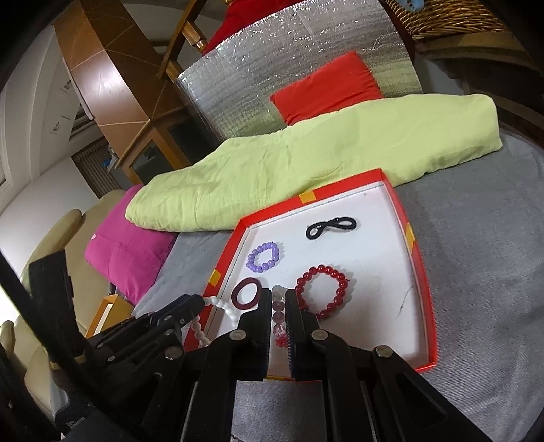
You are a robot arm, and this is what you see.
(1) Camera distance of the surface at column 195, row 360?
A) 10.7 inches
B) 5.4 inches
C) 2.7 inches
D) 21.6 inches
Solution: C
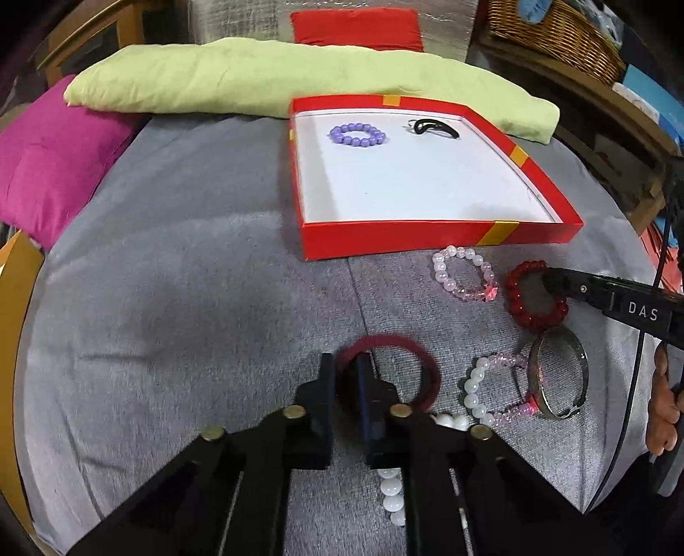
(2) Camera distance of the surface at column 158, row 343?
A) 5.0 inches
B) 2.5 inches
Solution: A
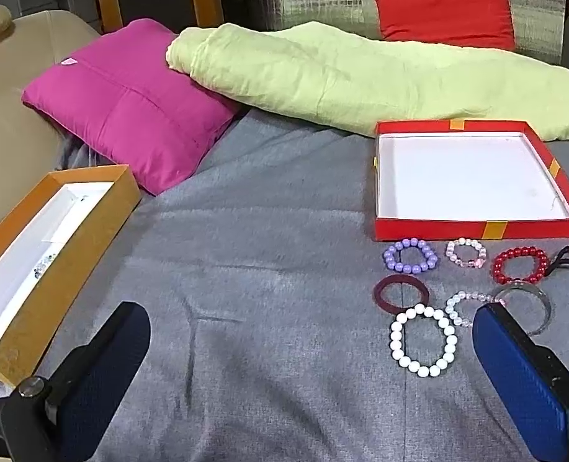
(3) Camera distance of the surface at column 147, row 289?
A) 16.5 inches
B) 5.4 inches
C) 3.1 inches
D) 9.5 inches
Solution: A
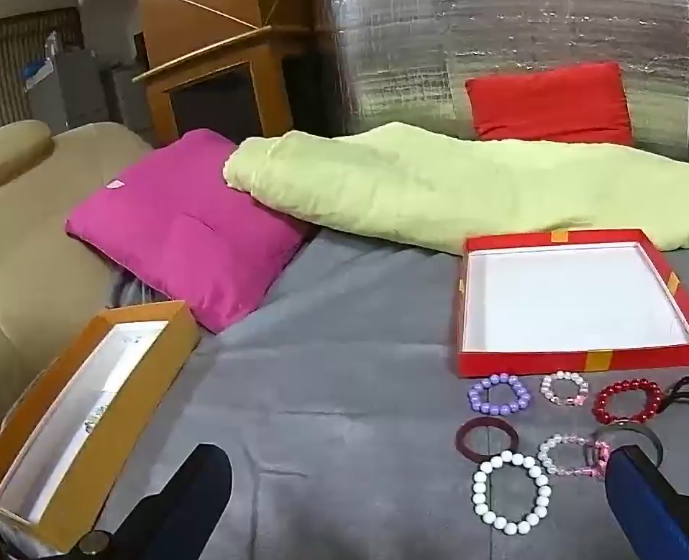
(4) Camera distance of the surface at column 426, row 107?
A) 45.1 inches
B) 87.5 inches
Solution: A
